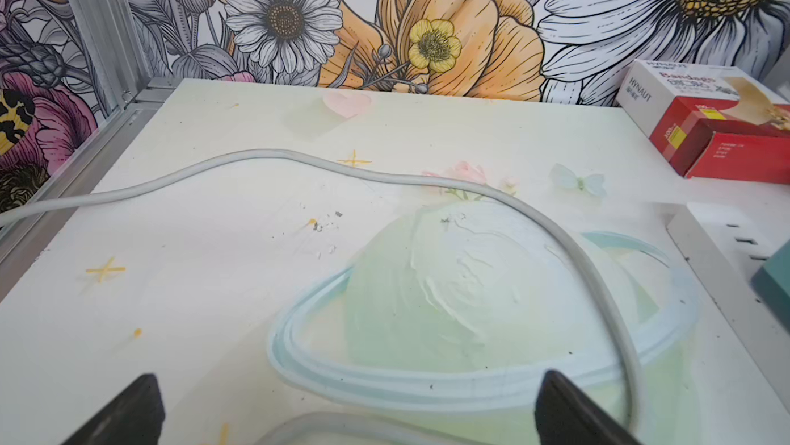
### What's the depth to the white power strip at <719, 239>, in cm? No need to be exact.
25 cm

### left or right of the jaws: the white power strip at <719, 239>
right

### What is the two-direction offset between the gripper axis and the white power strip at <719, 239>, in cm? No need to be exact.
right: 24 cm, then down: 6 cm

